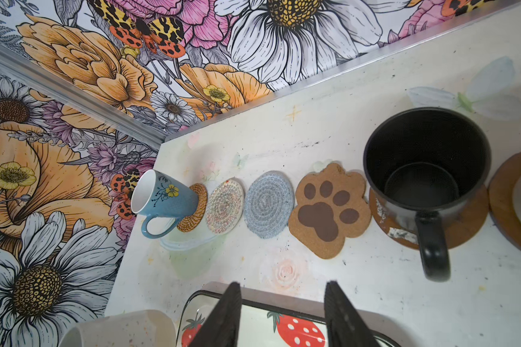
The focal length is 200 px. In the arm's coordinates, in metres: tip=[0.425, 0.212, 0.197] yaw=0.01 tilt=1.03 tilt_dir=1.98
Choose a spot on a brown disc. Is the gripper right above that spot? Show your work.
Brown disc: pixel (461, 232)
Spot straight below the gripper: (366, 284)
Error right in the picture ≈ 0.100 m
Error up in the picture ≈ 0.043 m
Picture right, in the arm's axes = (cos(yaw), sin(yaw)) = (cos(0.01), sin(0.01)) = (1.000, 0.010)
Picture up, in the arm's axes = (-sin(yaw), cos(yaw)) = (-0.010, 1.000)
Move = error right · picture right + error up · picture up = 0.100 · (1.000, 0.010) + 0.043 · (-0.010, 1.000) = (0.100, 0.044) m
Goal = tip + move = (0.425, 0.212) + (0.100, 0.044) = (0.525, 0.256) m
Distance to move = √(0.100² + 0.044²) = 0.109 m
Lined up (within 0.02 m)? 0.109 ≥ 0.02, so no
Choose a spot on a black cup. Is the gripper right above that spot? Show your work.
Black cup: pixel (427, 161)
Spot straight below the gripper: (366, 284)
Error right in the picture ≈ 0.090 m
Error up in the picture ≈ 0.115 m
Picture right, in the arm's axes = (cos(yaw), sin(yaw)) = (cos(0.01), sin(0.01)) = (1.000, 0.010)
Picture up, in the arm's axes = (-sin(yaw), cos(yaw)) = (-0.010, 1.000)
Move = error right · picture right + error up · picture up = 0.090 · (1.000, 0.010) + 0.115 · (-0.010, 1.000) = (0.089, 0.116) m
Goal = tip + move = (0.425, 0.212) + (0.089, 0.116) = (0.514, 0.328) m
Distance to move = √(0.089² + 0.116²) = 0.146 m
Lined up (within 0.02 m)? 0.146 ≥ 0.02, so no
